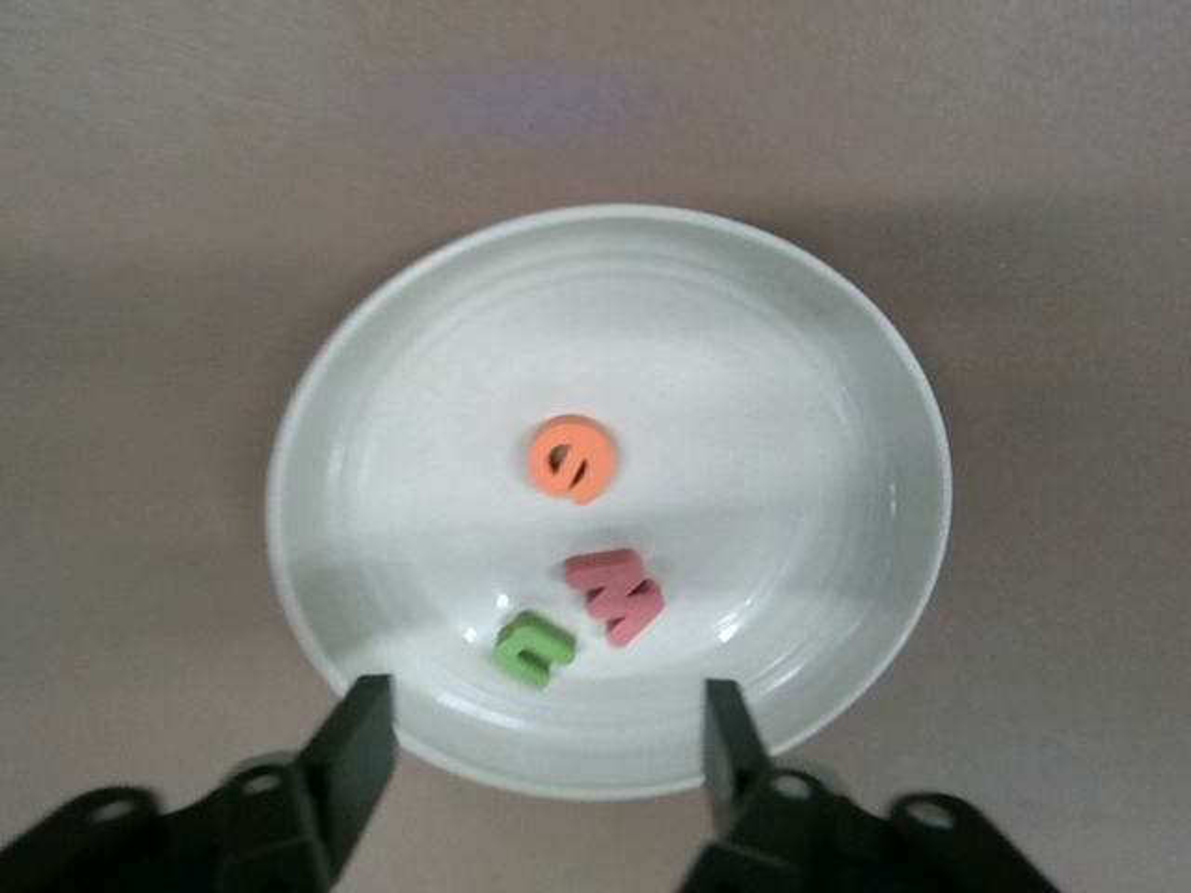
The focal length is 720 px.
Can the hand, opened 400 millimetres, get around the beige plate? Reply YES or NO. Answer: YES
